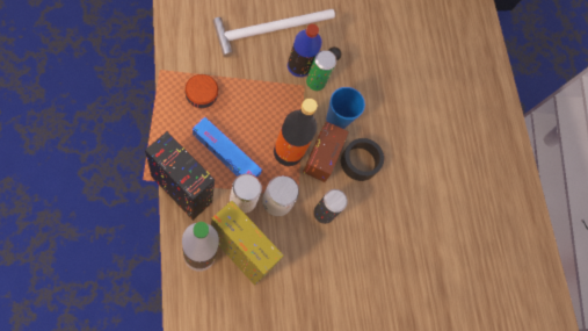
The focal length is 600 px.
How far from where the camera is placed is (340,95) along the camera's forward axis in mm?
1517

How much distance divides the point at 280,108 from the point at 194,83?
0.761 ft

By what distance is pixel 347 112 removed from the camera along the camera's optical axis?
5.158 feet

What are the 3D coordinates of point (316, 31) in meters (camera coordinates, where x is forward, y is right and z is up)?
(1.428, 0.052, 0.317)

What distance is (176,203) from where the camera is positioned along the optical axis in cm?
144.3

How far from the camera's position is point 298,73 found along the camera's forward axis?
1.579m

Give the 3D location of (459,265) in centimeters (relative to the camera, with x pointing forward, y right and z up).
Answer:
(151.2, 39.3, -23.7)

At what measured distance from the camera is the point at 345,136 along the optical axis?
1.488 m

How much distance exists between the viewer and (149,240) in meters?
2.092

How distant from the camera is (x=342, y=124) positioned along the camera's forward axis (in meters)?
1.513

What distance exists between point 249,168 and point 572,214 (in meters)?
1.142

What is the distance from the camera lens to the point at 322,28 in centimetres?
165.4

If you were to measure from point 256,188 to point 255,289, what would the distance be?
0.794ft

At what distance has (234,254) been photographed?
1.339 metres

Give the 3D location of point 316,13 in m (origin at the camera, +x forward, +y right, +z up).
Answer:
(1.637, 0.060, 0.415)
